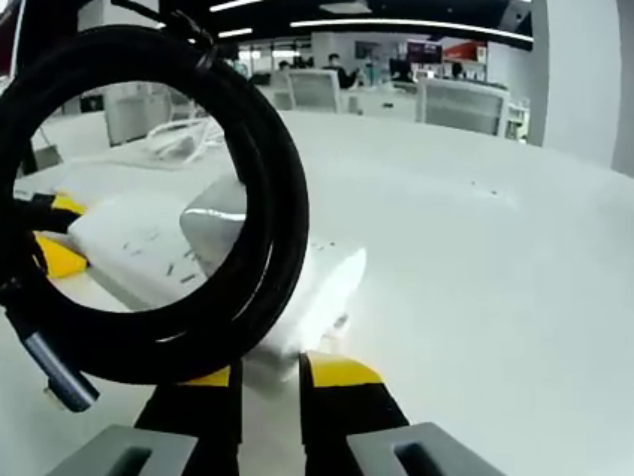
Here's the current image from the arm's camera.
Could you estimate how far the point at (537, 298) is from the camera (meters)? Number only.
0.176
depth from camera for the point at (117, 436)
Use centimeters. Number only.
5.2
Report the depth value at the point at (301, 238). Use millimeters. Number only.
96
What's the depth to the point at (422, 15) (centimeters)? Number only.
405.0
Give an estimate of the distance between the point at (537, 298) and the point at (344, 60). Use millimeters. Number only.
5375
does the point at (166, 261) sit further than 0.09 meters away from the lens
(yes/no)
yes
